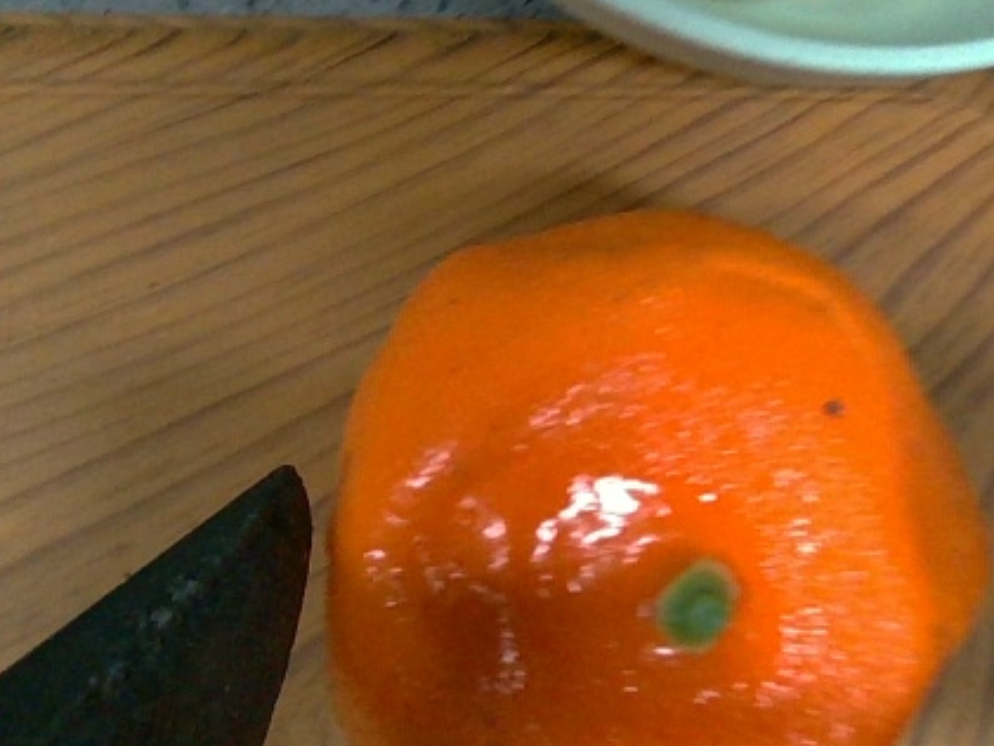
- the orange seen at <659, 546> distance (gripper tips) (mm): 22
